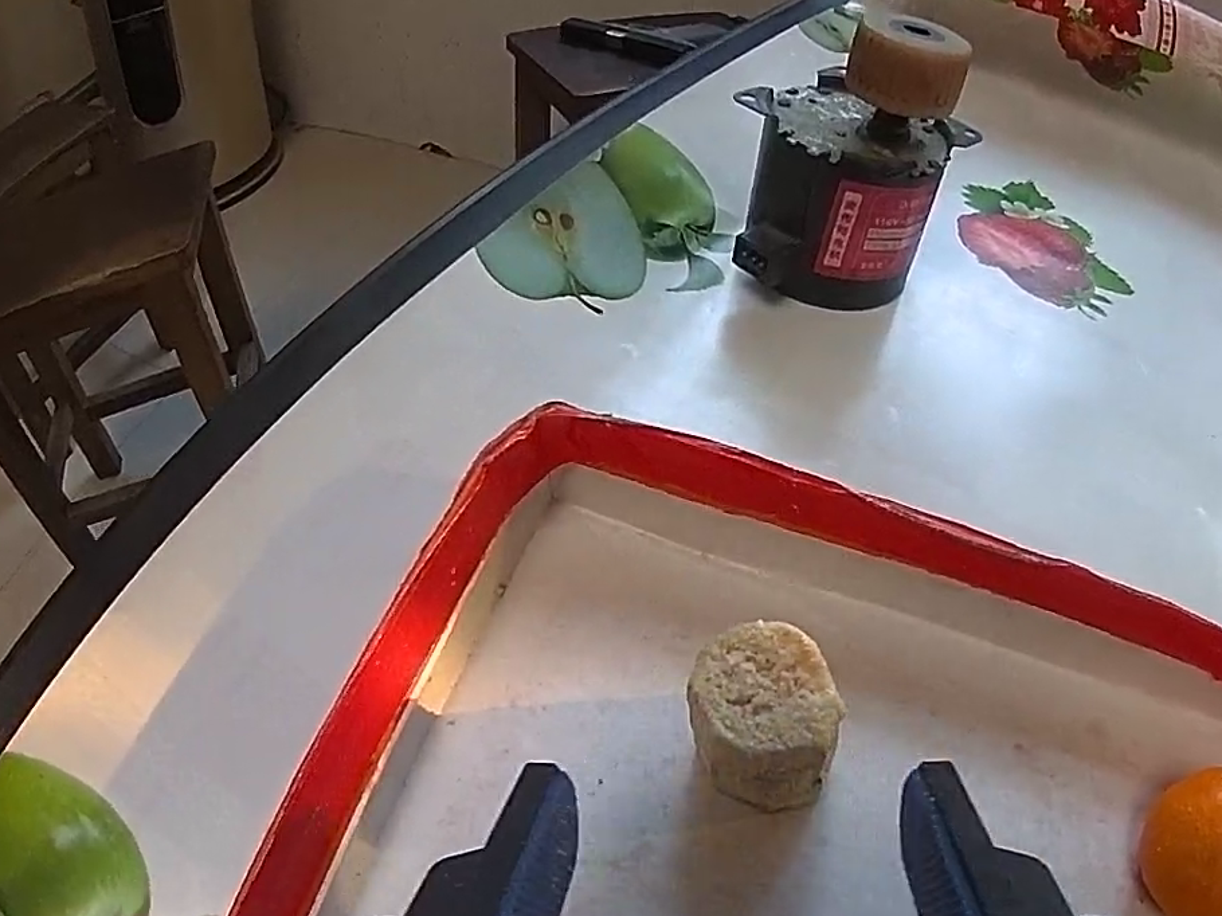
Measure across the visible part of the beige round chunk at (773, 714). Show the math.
True size ≈ 2.6 cm
Endpoints: (692, 730), (843, 702)
Apparent size = √((843 - 692)² + (730 - 702)²) = 154 px
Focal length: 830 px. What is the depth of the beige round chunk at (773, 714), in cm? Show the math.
Distance from the camera = focal length × true size / apparent size = 830 × 2.6 / 154 = 14.0 cm
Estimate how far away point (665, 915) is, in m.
0.146
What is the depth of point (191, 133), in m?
1.273
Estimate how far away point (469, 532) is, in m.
0.160
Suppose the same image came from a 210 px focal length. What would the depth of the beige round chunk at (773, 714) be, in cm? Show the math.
Distance from the camera = focal length × true size / apparent size = 210 × 2.6 / 154 = 3.5 cm
